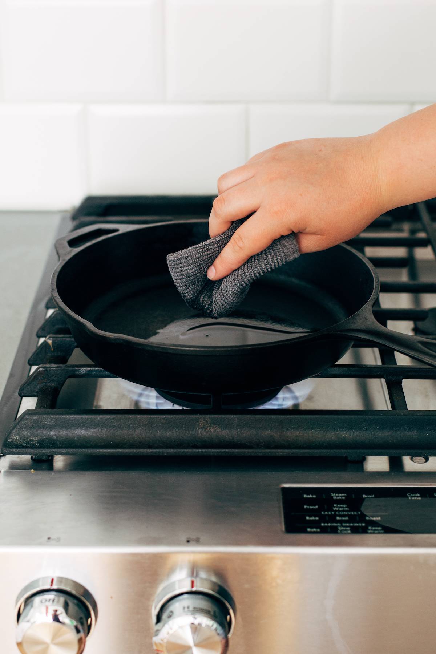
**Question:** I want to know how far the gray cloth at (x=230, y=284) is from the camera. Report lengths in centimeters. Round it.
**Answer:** 74cm

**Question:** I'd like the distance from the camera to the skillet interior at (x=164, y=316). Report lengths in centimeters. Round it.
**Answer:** 83cm

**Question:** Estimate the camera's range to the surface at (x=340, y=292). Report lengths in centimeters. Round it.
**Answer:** 84cm

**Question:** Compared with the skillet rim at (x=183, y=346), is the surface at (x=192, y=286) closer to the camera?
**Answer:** no

